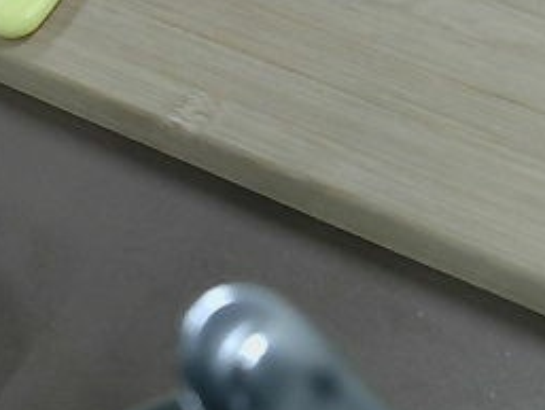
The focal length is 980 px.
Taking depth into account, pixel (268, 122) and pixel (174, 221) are 0.045 m apart.
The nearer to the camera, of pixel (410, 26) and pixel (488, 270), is pixel (488, 270).
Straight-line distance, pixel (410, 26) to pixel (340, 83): 0.038 m.
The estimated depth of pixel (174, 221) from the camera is 0.316 m.
